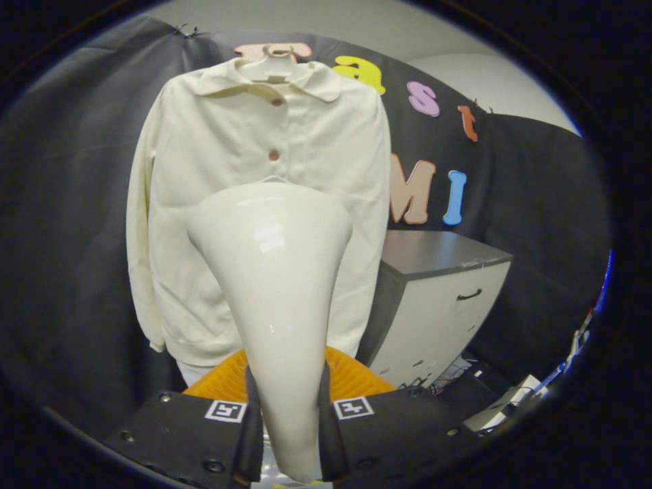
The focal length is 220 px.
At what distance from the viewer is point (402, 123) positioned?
71.8cm

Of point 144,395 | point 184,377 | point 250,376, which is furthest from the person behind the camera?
point 144,395

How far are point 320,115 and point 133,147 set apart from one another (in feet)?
1.301

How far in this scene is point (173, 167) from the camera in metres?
0.229

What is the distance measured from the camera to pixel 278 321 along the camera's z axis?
0.325 feet

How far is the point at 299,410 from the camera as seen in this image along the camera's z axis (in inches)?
3.33

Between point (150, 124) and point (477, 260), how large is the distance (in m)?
0.729

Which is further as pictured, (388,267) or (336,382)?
(388,267)

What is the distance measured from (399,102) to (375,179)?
0.689 m

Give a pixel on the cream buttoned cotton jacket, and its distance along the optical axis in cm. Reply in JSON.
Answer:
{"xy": [232, 176], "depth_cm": 26.5}

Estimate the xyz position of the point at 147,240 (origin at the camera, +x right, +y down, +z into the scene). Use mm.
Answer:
(-263, -10, 253)

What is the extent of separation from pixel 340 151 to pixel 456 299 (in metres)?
0.441

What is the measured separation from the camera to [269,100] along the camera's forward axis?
0.247 m

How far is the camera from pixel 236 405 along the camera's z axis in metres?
0.058

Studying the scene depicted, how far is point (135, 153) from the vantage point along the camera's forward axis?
20.6cm

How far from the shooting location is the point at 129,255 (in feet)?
0.783

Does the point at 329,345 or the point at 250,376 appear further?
the point at 329,345

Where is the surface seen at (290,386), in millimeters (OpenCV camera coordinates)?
(-15, 81, 88)
